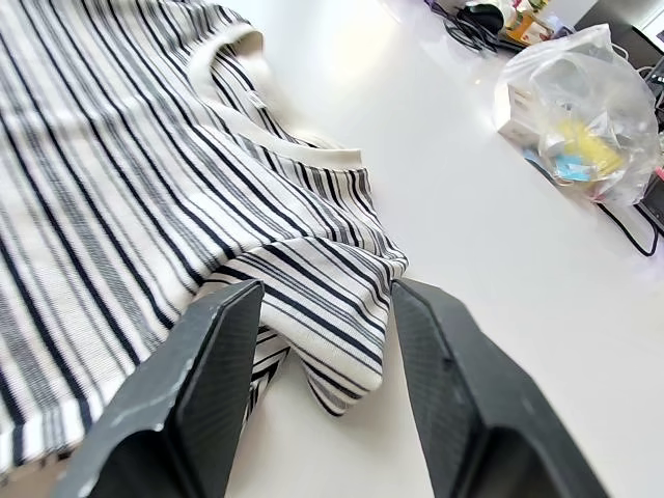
quick q: the spot at (77, 337) farther from cam than the spot at (536, 50)?
No
How far off is the spot at (275, 92) from the spot at (535, 28) (inches)? Digits only.
36.9
Check if the spot at (101, 28) is closer to camera than the spot at (308, 343).
No
How much distance separates the camera from the spot at (275, 92) (inches)? Digits only.
9.9
Please verify whether the lens is less than 20 in from the spot at (535, 28).
No
Estimate the camera's range to the spot at (51, 188). (Unit: inches) Digits only.
5.6
